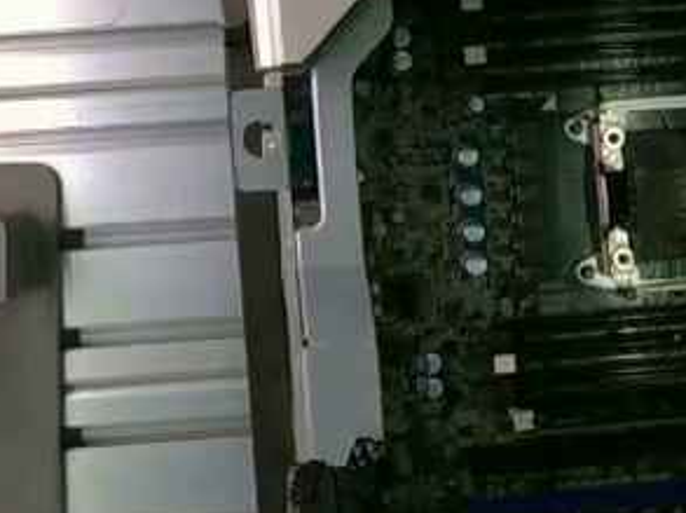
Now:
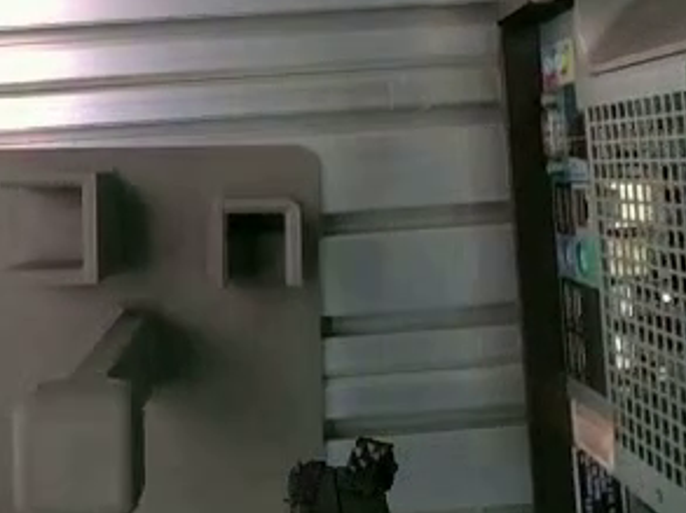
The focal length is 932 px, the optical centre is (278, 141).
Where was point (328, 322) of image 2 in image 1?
[75, 333]
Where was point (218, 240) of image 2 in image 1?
out of view
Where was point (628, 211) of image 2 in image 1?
hidden
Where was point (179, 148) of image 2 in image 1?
out of view
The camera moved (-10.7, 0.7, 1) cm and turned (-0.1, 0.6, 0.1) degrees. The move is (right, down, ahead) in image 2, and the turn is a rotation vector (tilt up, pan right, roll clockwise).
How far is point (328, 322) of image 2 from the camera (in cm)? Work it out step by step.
In image 1: (75, 333)
Lens distortion: small
With the camera's turn undone = (75, 333) rotated by (0.1, -0.6, -0.1) degrees = (65, 332)
Disparity in x = 65 - 328 = -263 px
Pixels from centre = 65 - 278 = -213 px
Depth = (focal length * move right - pixels from centre * move ahead) / disparity = (932 * (-10.7) - (-213) * 1) / (-263) = (-9972.4 - (-213)) / (-263) = -9759.4 / (-263) = 37.1 cm
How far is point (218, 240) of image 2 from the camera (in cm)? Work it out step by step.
In image 1: out of view, so can't triangulate
Depth by eye ~ 31.5 cm
